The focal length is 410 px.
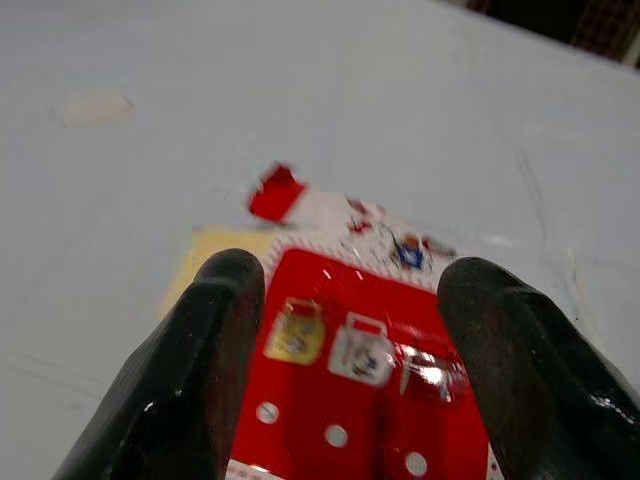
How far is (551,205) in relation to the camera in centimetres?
21.0

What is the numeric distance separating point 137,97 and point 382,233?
226 mm

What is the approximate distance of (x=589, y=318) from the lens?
162 millimetres

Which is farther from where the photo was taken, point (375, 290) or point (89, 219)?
point (89, 219)

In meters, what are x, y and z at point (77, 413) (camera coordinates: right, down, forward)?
(-0.082, 0.057, 0.135)

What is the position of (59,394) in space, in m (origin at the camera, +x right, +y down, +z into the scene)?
(-0.091, 0.053, 0.139)

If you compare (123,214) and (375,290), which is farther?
(123,214)

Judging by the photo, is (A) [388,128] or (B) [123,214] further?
(A) [388,128]

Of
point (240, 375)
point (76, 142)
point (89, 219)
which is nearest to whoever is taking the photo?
point (240, 375)

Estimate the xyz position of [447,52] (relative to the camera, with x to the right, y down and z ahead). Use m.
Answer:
(0.108, -0.167, 0.357)

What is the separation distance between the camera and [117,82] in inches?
12.24

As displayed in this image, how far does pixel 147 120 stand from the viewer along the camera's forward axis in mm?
271

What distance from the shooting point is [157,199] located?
0.21 meters

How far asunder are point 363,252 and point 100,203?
14.4 cm

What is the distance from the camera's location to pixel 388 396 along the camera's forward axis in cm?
12.8

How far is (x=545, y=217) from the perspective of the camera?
0.20 metres

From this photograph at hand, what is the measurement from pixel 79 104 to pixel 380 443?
0.30 metres

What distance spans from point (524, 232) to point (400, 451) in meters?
0.13

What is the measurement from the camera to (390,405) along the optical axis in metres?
0.13

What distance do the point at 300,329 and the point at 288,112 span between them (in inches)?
7.06

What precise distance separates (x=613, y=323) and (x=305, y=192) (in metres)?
0.14

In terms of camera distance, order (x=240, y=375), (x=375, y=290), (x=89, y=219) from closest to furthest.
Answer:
(x=240, y=375), (x=375, y=290), (x=89, y=219)

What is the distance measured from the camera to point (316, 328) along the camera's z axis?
0.14 m
